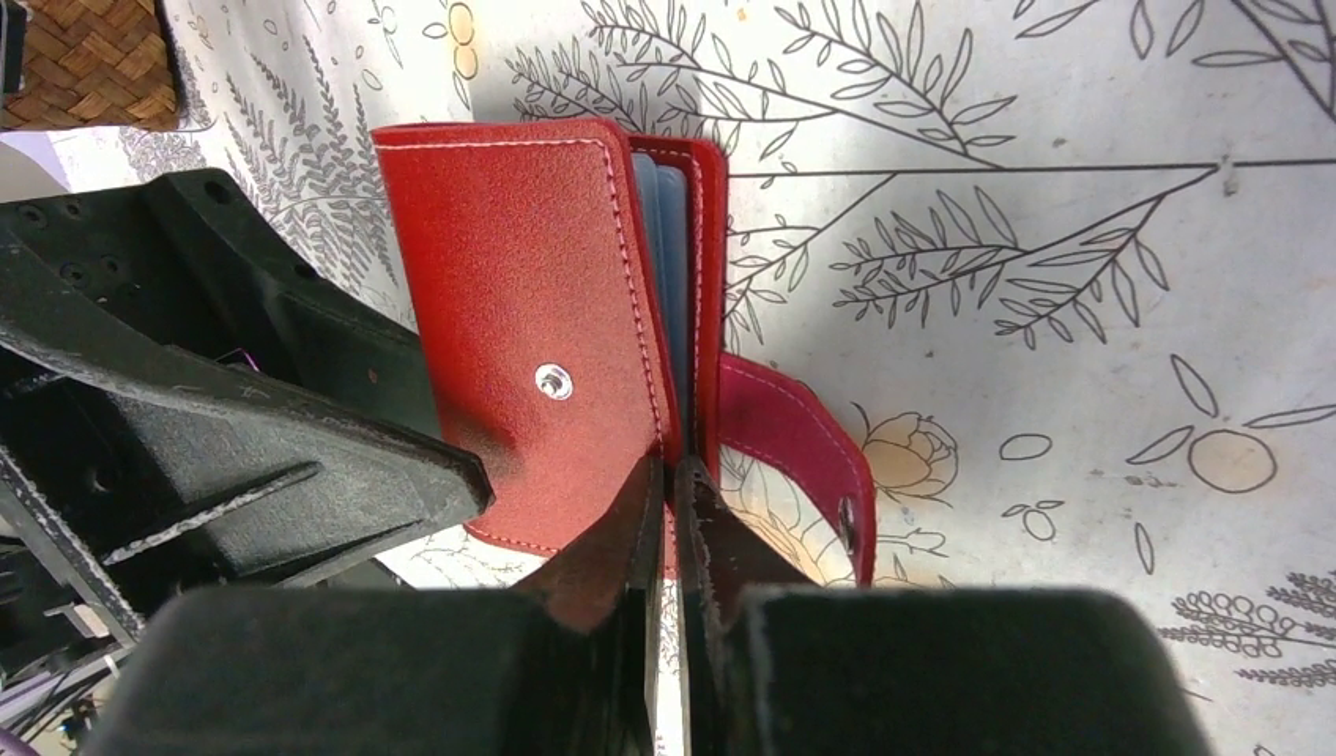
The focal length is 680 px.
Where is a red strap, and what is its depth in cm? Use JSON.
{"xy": [777, 424], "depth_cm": 13.6}
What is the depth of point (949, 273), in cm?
10.6
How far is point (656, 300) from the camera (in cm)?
12.7
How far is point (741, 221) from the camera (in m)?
0.127
